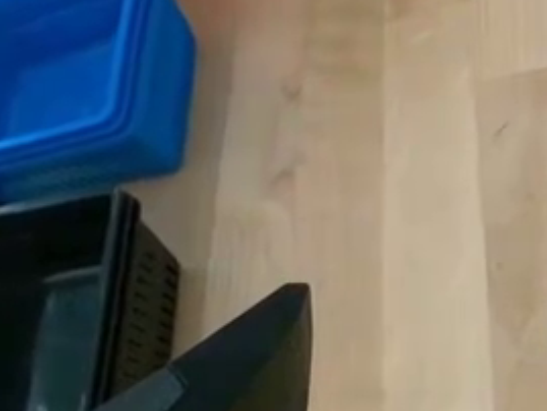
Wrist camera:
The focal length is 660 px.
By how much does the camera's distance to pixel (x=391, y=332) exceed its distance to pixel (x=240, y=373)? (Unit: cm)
20.3

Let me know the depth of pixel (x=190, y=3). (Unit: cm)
43.3

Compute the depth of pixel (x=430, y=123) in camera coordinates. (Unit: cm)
30.8

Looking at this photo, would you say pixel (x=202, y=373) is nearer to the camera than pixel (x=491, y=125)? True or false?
true

